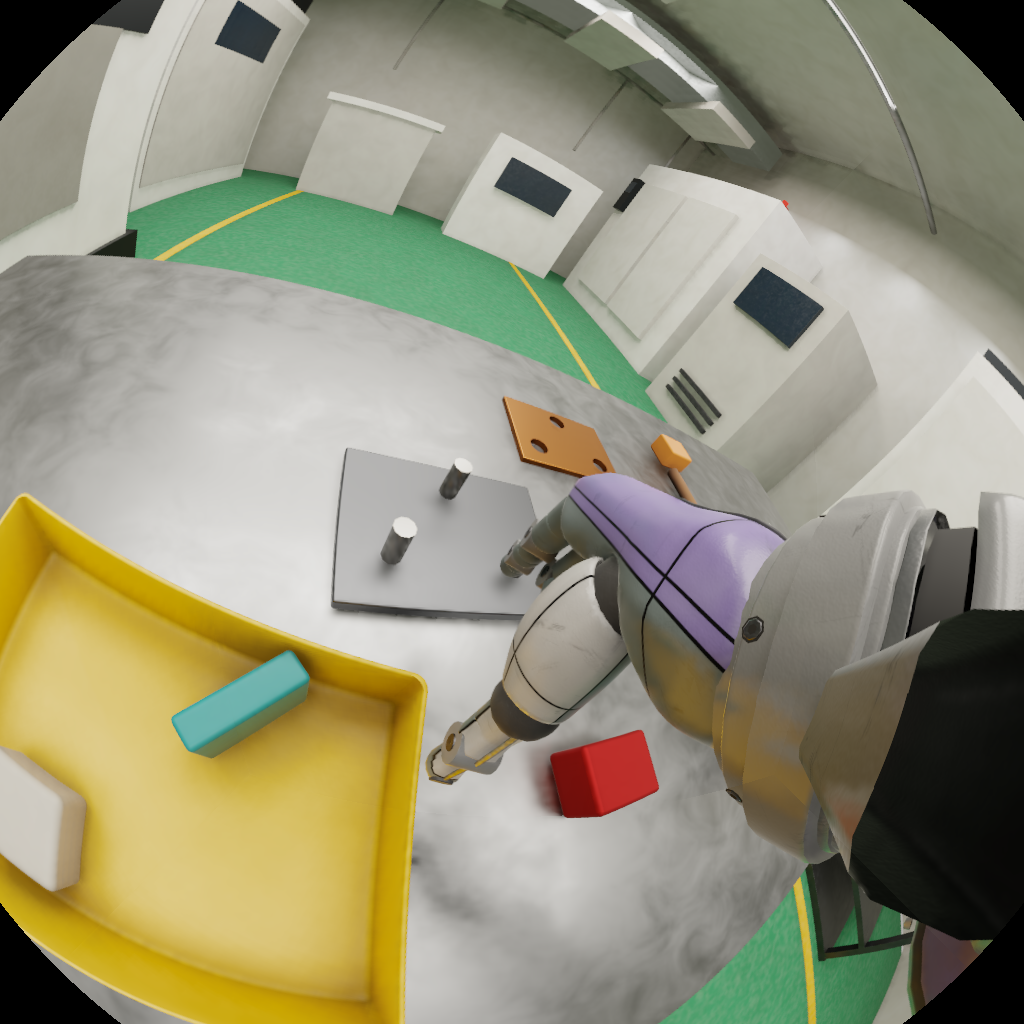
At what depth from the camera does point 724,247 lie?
11.507 feet

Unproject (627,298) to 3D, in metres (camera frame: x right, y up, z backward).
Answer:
(1.684, 3.113, -4.905)

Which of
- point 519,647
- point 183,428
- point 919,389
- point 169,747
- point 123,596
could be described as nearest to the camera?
point 519,647

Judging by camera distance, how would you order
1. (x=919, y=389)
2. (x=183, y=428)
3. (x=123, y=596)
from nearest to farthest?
(x=123, y=596) → (x=183, y=428) → (x=919, y=389)

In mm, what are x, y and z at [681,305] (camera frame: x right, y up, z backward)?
(2144, 2613, -4112)

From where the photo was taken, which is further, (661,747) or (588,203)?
(588,203)

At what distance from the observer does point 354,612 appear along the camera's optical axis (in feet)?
0.760

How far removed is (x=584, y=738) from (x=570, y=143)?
891.8cm

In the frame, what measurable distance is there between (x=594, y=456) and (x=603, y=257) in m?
6.737

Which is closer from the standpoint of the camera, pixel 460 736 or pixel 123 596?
pixel 460 736

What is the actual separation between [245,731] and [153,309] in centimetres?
47.6

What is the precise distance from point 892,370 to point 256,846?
18.174 ft

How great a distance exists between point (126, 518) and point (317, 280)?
113.74 inches

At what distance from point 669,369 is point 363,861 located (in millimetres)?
4645

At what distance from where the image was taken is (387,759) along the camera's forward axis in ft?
0.585

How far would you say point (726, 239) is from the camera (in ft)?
11.391

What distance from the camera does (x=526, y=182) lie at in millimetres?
4574

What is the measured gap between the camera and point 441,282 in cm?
331.4

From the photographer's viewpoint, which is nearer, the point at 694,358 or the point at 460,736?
the point at 460,736

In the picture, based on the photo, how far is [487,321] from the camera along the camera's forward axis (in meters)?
3.132

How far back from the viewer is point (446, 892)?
0.462 ft

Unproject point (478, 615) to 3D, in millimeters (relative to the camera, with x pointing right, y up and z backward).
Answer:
(-24, -74, -270)

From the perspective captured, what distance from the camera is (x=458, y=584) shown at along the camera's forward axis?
0.898 feet
